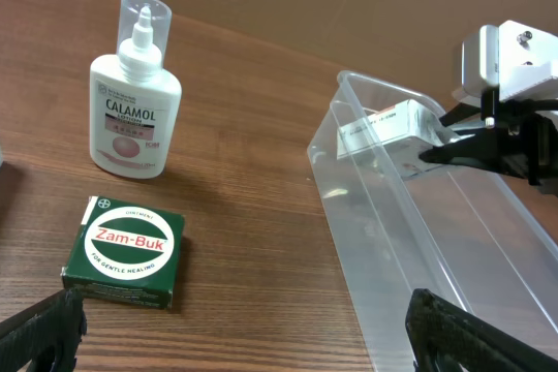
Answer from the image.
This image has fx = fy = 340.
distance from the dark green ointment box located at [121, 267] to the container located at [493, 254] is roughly 0.307 metres
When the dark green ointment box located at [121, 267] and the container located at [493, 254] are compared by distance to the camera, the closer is the dark green ointment box.
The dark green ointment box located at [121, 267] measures 0.064 metres across.
